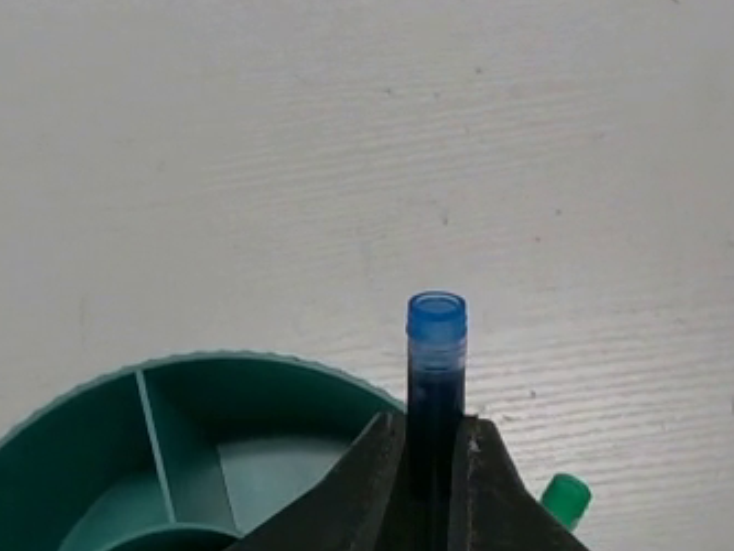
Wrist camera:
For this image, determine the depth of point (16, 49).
37.0 centimetres.

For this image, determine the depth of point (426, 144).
34.1 centimetres.

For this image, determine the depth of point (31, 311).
32.7 centimetres.

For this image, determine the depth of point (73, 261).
33.3 centimetres.

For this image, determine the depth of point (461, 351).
14.0 centimetres.

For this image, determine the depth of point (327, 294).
32.1 centimetres.

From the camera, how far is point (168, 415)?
22.4 centimetres.

